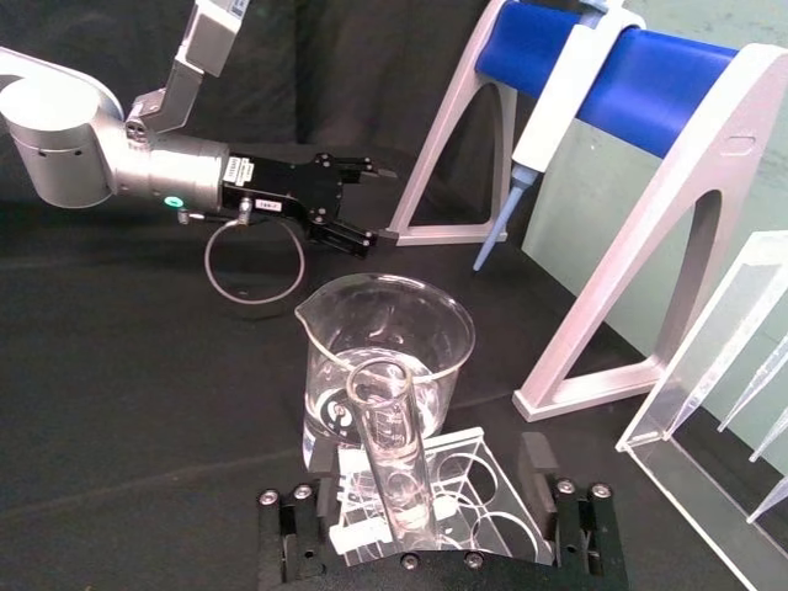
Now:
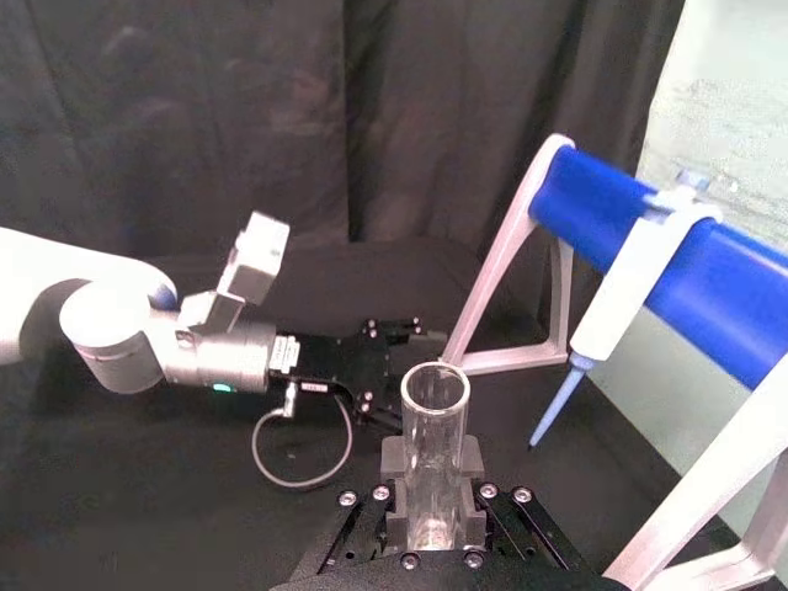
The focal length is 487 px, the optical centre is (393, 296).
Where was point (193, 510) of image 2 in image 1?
[143, 330]
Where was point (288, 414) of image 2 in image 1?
[243, 223]
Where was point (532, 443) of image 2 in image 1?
[475, 270]
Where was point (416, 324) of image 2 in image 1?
[368, 162]
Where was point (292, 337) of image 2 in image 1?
[246, 159]
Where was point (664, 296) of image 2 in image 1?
[595, 104]
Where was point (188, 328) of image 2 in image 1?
[141, 118]
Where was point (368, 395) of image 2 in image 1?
[322, 211]
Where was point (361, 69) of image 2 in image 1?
out of view
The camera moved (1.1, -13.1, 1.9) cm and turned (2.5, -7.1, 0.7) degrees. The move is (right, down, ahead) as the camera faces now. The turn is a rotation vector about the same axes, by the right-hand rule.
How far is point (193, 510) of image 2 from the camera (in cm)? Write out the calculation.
Same point in image 1: (143, 330)
Lens distortion: small
Corrected for the turn = (143, 330) rotated by (-2.5, 7.1, -0.7) degrees = (215, 352)
Disparity in y = 352 − 510 = -158 px
Pixels from centre = 352 − 296 = 56 px
Depth = (focal length × move down − pixels from centre × move ahead) / disparity = (487 × (-13.1) − 56 × 1.9) / (-158) = (-6379.7 − 106.4) / (-158) = -6486.1 / (-158) = 41.1 cm
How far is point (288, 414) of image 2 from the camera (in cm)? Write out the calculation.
Same point in image 1: (243, 223)
Lens distortion: small
Corrected for the turn = (243, 223) rotated by (-2.5, 7.1, -0.7) degrees = (307, 248)
Disparity in y = 248 − 414 = -166 px
Pixels from centre = 248 − 296 = -48 px
Depth = (focal length × move down − pixels from centre × move ahead) / disparity = (487 × (-13.1) − (-48) × 1.9) / (-166) = (-6379.7 − (-91.2)) / (-166) = -6288.5 / (-166) = 37.9 cm
